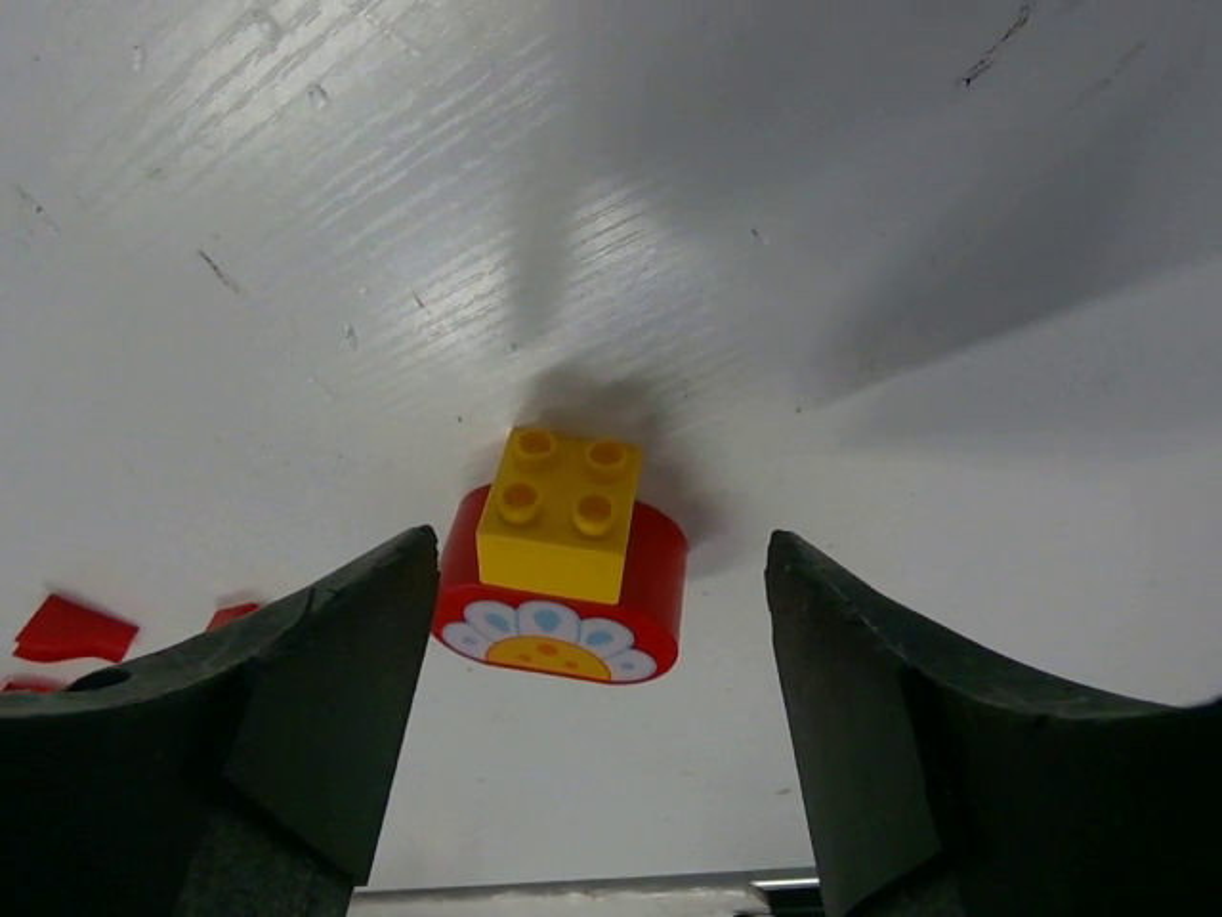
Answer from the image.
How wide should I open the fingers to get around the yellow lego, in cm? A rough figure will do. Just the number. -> 3
